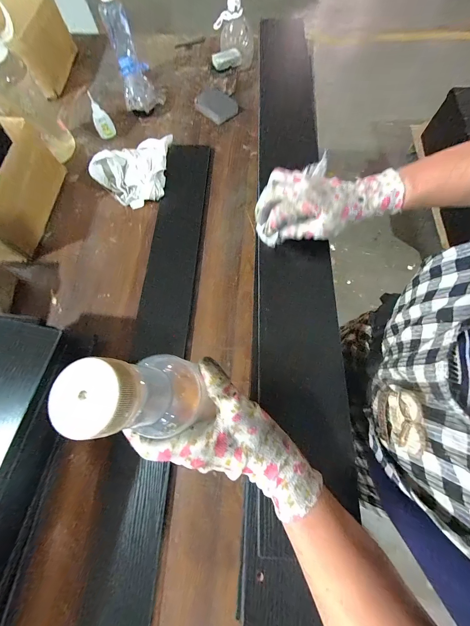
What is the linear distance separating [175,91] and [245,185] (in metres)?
0.401

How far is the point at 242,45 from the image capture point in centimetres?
66.8

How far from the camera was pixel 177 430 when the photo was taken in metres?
0.193

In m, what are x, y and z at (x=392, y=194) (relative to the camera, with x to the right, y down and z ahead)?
(0.181, -0.136, 0.283)

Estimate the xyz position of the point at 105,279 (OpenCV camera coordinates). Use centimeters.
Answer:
(-25.8, -6.7, 49.0)

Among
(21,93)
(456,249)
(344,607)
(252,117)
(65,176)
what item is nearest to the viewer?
(344,607)

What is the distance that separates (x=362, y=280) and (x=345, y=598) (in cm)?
133.6

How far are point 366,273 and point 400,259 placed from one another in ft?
0.689

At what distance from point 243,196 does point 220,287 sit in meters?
0.229

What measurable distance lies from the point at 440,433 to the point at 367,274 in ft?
4.276

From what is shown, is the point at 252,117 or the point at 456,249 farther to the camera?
the point at 252,117

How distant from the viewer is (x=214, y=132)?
0.622 metres

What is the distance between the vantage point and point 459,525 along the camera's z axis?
0.529 feet

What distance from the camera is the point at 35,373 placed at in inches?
19.56

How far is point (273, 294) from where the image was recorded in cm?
42.1

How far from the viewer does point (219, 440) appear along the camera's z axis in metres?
0.198

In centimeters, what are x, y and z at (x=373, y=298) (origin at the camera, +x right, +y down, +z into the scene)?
(72.3, -7.8, 128.8)

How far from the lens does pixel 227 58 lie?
0.612 meters

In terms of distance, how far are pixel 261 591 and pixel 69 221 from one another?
0.674 m

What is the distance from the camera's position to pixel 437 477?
174mm

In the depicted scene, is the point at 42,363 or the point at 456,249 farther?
the point at 42,363

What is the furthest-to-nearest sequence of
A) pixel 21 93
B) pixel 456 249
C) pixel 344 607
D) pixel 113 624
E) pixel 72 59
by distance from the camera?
pixel 72 59
pixel 21 93
pixel 113 624
pixel 456 249
pixel 344 607

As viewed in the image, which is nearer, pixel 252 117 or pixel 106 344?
pixel 106 344
